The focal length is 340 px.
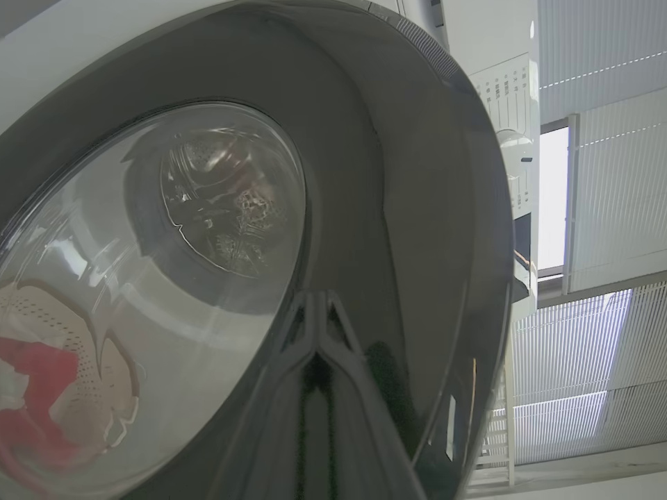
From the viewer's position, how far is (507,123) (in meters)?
0.364

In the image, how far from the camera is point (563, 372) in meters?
1.887

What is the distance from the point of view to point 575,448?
7.257 feet

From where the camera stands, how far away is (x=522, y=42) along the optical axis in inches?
12.72

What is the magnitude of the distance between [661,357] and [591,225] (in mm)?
1065

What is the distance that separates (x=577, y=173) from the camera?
1224mm

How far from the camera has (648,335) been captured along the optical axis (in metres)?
1.720

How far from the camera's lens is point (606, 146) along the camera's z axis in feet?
3.827

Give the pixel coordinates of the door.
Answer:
[413,209]

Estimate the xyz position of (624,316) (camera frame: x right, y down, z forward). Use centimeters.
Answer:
(139.8, 31.9, 166.2)

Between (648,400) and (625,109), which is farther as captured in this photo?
(648,400)

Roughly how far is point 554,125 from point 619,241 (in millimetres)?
639

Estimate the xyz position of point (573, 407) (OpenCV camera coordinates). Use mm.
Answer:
(1405, 924, 2035)

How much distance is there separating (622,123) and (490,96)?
3.721ft

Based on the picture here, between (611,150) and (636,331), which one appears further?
(636,331)

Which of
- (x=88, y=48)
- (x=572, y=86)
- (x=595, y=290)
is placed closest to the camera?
(x=88, y=48)

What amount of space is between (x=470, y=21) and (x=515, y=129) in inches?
4.80

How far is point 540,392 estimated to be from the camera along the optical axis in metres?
1.979
